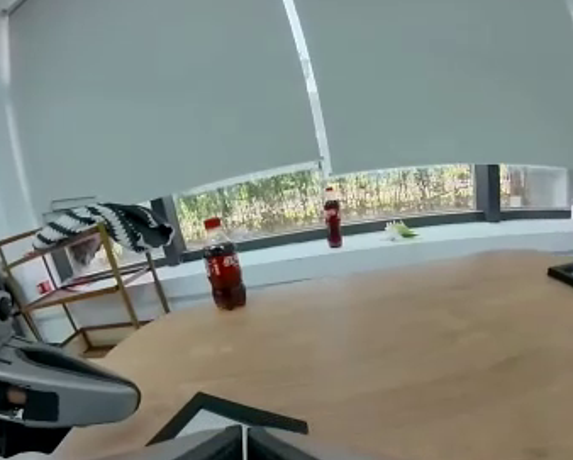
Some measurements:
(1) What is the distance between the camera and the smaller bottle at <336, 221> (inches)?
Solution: 43.7
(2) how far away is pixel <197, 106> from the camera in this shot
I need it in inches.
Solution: 46.6
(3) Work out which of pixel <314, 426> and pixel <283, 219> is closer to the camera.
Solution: pixel <314, 426>
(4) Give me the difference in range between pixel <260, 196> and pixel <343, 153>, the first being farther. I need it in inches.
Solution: 7.7
